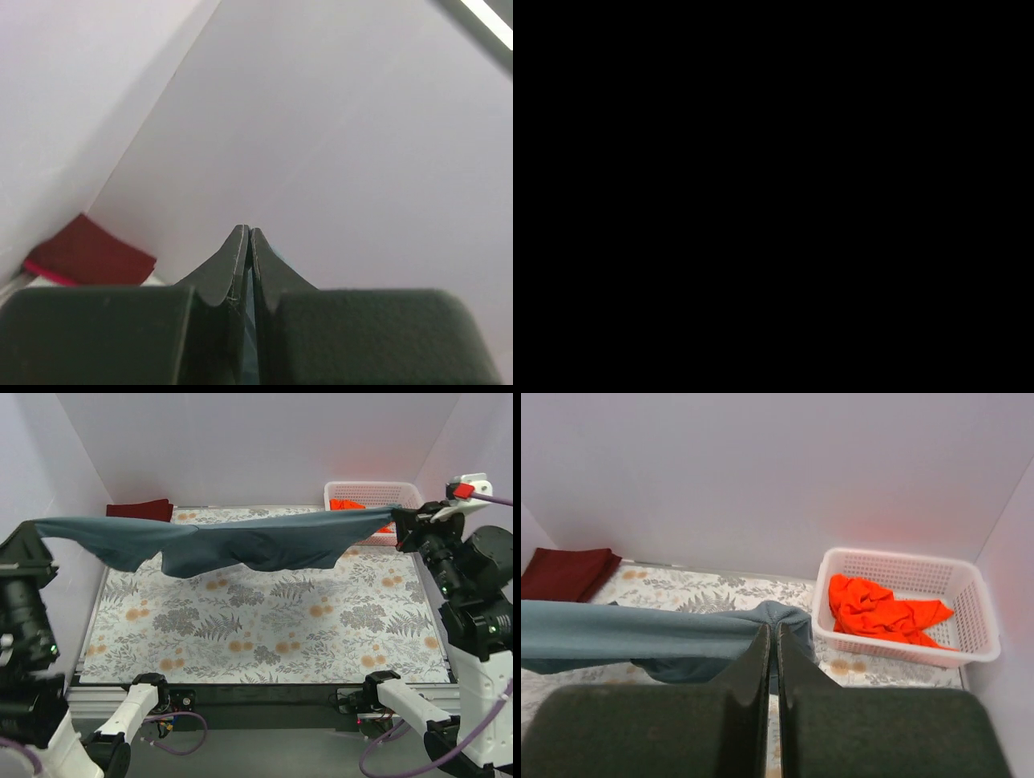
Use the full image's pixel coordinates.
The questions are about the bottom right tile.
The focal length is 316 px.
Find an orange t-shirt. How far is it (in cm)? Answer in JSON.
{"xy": [878, 609], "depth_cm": 70.6}
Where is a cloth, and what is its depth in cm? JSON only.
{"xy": [642, 633], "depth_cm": 15.7}
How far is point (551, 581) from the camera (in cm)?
83.8
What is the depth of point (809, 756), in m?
0.031
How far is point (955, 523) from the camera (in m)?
0.669
